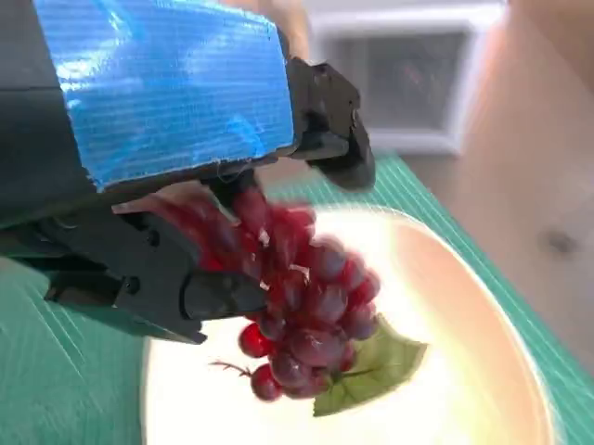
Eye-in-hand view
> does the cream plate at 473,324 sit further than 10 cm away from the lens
Yes.
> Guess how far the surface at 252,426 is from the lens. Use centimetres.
About 24.8 cm.
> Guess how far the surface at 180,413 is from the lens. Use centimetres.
About 22.9 cm.
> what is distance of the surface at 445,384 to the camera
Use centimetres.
About 26.2 cm.
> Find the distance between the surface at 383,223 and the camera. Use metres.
About 0.314 m.
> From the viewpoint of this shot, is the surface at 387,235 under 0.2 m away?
No.
